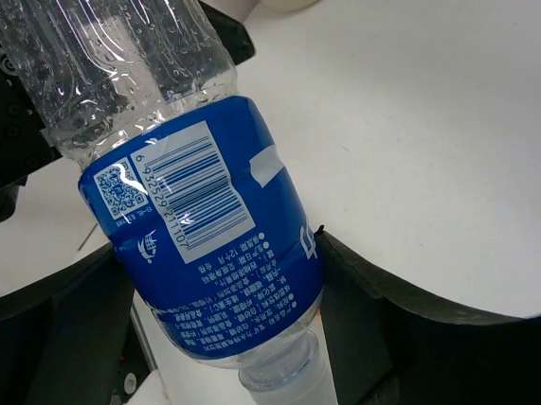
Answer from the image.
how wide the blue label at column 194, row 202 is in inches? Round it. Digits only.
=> 2
